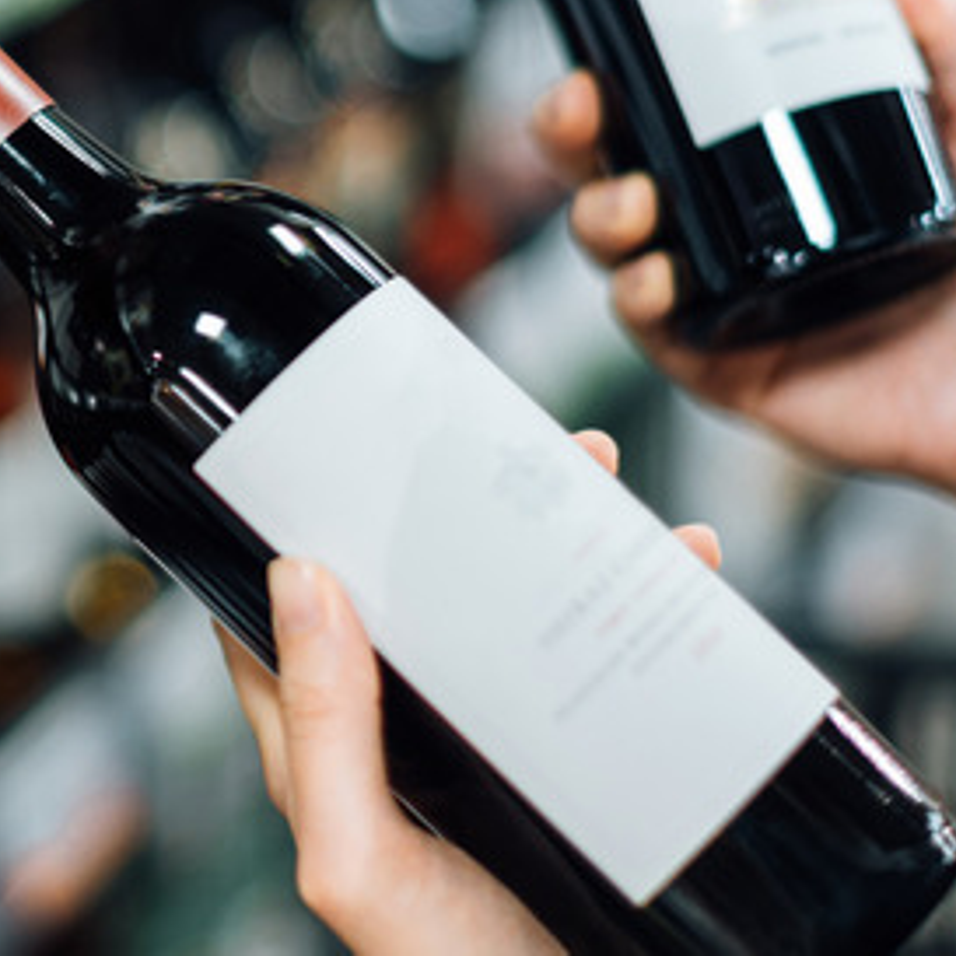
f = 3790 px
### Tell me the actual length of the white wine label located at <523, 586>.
11.4 cm

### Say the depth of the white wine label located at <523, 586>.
68.4 cm

